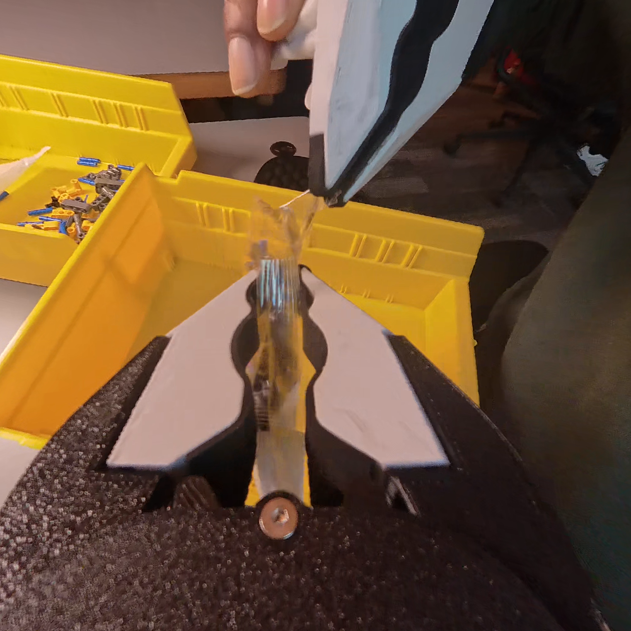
Looking at the point at x=443, y=34 and the point at x=107, y=401, the one further back is the point at x=443, y=34.
Of the point at x=600, y=158 and the point at x=209, y=293, the one with the larger depth is the point at x=600, y=158.
Measured from the camera, the point at x=167, y=341 is nine centimetres away.
From the point at x=218, y=366 to the point at x=209, y=293 it is twenty-five centimetres.
The photo places the point at x=154, y=358 at a depth of eight centimetres.
In this image, the depth of the point at x=218, y=366 is roughly eight centimetres.
Measured in 3D, the distance from the point at x=167, y=341 to the point at x=443, y=34 is twelve centimetres.
